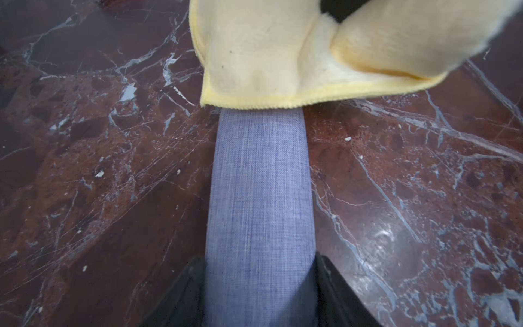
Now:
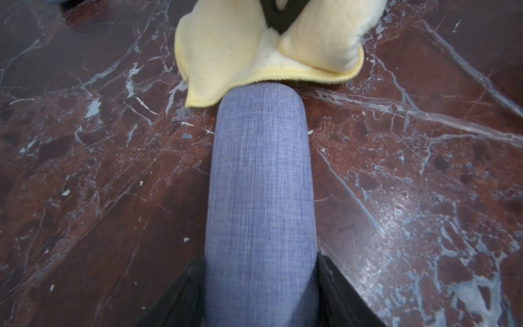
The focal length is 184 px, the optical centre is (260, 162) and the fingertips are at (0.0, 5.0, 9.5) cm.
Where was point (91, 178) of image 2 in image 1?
[126, 162]
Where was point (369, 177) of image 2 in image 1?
[405, 187]
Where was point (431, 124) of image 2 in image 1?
[463, 143]
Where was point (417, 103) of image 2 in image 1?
[450, 122]
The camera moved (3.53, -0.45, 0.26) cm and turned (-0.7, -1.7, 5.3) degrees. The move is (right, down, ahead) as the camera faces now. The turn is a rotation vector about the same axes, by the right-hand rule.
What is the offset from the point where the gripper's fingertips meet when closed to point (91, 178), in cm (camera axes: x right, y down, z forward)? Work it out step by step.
Same point in image 1: (126, 162)
Lens distortion: small
With the camera's turn undone = (126, 162) rotated by (0.7, 1.7, -5.3) degrees = (135, 172)
Shift in x = 135 - 91 = 44 px
Pixels from centre = 135 - 260 = -125 px
Depth = (focal length * move right - pixels from centre * move ahead) / shift = (184 * 3.53 - (-125) * 0.26) / 44 = (649.52 - (-32.5)) / 44 = 682.02 / 44 = 15.5 cm
Right of the camera: about -14.3 cm
Down from the camera: about 1.2 cm
Offset = (right, down, depth) - fingertips = (-14.3, 1.2, 15.5) - (0.0, 5.0, 9.5) = (-14.3, -3.8, 6.0) cm
If I closed now, would that point be between the fingertips? no
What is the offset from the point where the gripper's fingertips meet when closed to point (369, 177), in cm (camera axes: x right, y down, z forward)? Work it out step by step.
Same point in image 1: (405, 187)
Lens distortion: small
With the camera's turn undone = (405, 187) rotated by (0.7, 1.7, -5.3) degrees = (416, 171)
Shift in x = 416 - 369 = 47 px
Pixels from centre = 416 - 260 = 156 px
Depth = (focal length * move right - pixels from centre * move ahead) / shift = (184 * 3.53 - 156 * 0.26) / 47 = (649.52 - 40.56) / 47 = 608.96 / 47 = 13.0 cm
Right of the camera = (x - centre x) * depth / focal length = (369 - 260) * 13.0 / 184 = 7.7 cm
Down from the camera = (y - centre y) * depth / focal length = (177 - 162) * 13.0 / 184 = 1.1 cm
Offset = (right, down, depth) - fingertips = (7.7, 1.1, 13.0) - (0.0, 5.0, 9.5) = (7.7, -3.9, 3.5) cm
If I closed now, would that point be between the fingertips? no
